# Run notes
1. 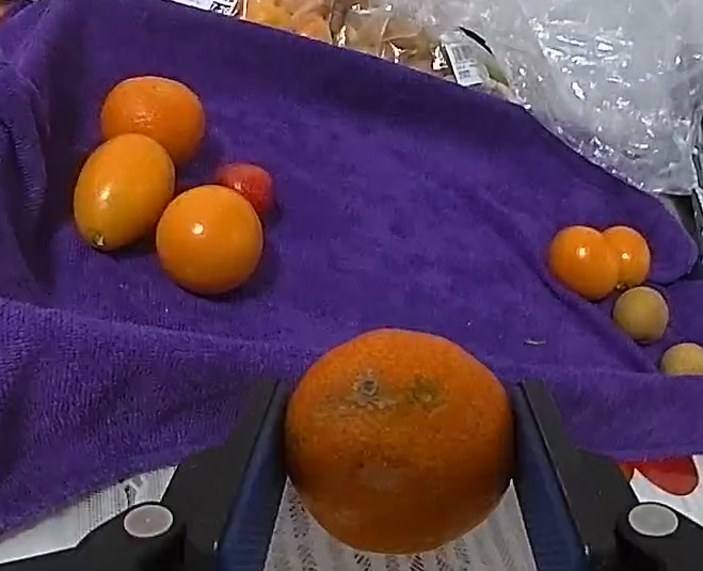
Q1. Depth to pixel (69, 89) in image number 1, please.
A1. 24.0 centimeters

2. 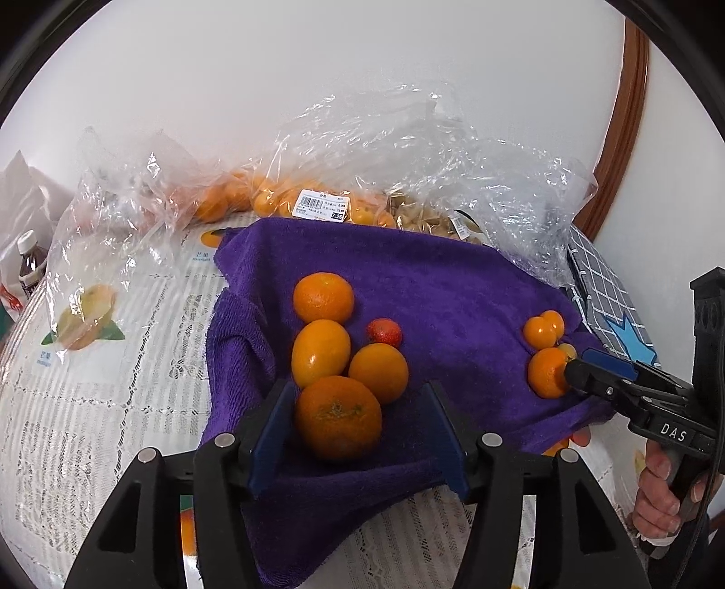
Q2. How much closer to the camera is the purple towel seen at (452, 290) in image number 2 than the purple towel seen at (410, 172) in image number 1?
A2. 5.9 centimeters

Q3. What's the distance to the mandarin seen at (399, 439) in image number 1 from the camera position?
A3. 10.3 centimeters

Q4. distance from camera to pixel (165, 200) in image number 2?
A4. 19.0 centimeters

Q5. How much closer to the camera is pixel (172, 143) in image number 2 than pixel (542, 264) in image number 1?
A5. 11.1 centimeters

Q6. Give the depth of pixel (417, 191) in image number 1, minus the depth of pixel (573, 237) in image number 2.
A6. -5.0 centimeters

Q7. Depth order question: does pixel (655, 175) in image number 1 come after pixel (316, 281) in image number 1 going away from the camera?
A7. Yes

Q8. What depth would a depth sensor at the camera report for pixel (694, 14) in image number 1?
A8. 34.5 centimeters

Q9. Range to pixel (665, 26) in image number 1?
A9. 36.2 centimeters

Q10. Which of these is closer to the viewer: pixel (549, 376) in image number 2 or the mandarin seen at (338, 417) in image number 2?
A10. The mandarin seen at (338, 417) in image number 2

